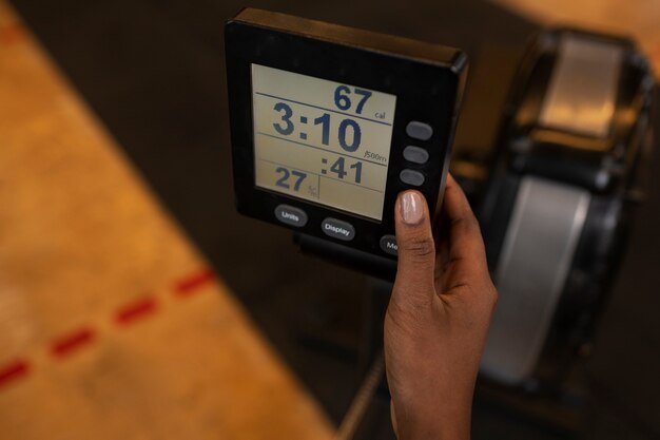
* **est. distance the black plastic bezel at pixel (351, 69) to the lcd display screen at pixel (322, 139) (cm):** 5.3
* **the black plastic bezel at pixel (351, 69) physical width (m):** 0.141
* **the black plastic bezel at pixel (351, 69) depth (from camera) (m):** 0.603
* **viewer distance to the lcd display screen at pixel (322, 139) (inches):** 25.0
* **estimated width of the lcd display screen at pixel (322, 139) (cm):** 8.1
